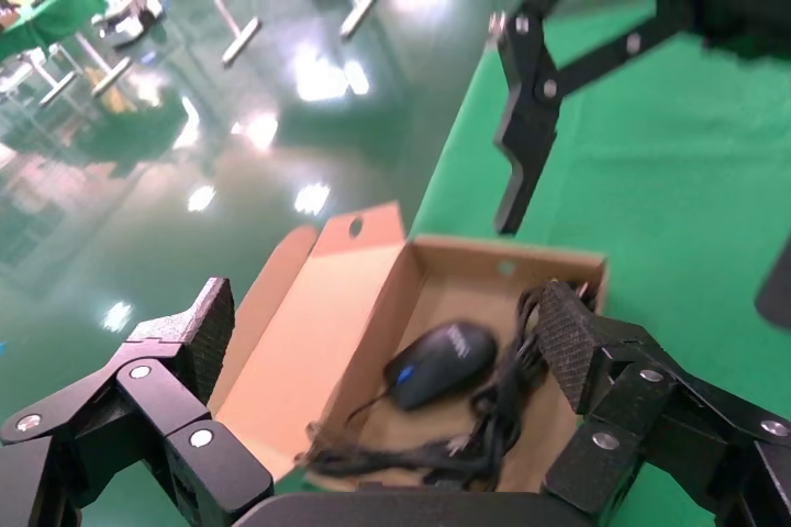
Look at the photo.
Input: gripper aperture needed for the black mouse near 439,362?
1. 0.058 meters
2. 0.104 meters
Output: 1
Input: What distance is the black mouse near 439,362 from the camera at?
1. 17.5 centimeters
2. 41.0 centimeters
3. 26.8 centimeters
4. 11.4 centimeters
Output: 2
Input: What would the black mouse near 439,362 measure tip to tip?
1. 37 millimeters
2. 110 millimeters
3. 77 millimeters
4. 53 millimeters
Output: 2
